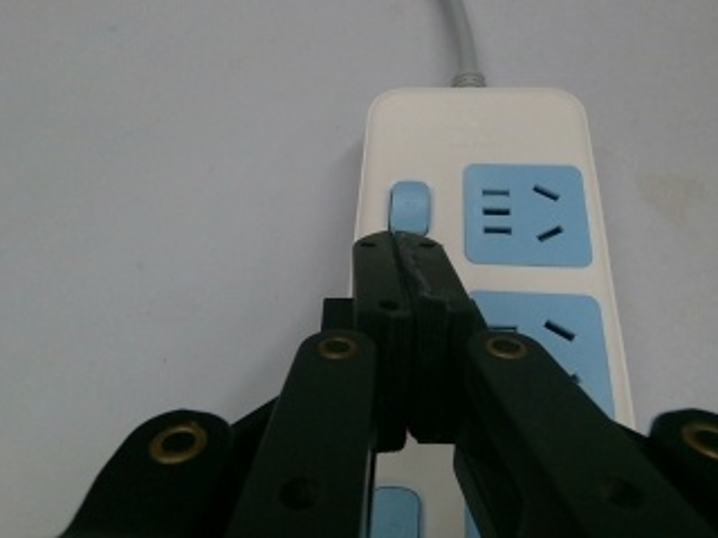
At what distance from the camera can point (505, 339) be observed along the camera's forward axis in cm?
7.6

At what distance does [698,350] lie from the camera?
0.147 meters

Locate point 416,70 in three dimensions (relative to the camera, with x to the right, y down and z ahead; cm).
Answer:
(2.5, -8.6, 20.9)

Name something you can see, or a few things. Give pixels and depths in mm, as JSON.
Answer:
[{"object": "power strip", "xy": [479, 124], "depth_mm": 156}, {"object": "blue rocker switch", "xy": [411, 207], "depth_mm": 142}]

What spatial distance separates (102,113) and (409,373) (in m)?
0.202

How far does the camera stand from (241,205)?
18.6 cm

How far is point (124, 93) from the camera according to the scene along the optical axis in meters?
0.219

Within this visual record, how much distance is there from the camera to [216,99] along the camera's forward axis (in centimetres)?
21.2

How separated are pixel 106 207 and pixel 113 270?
0.030 meters

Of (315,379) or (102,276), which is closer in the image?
(315,379)

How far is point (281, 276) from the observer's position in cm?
17.0

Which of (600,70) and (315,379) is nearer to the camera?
(315,379)

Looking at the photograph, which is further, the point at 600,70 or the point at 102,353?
the point at 600,70

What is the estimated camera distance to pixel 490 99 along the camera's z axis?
160mm

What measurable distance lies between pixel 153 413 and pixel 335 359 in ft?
0.352

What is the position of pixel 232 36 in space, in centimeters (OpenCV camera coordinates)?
(-6.0, -11.1, 23.0)

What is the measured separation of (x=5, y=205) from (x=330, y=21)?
0.534 ft

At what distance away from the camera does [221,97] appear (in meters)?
0.212
